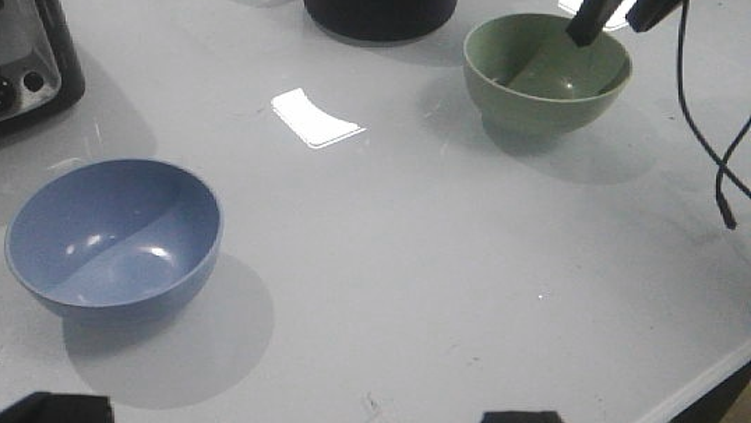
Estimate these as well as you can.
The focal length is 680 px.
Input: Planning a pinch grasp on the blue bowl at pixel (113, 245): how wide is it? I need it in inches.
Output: 5.2 in
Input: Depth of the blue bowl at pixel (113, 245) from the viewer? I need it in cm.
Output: 49.2 cm
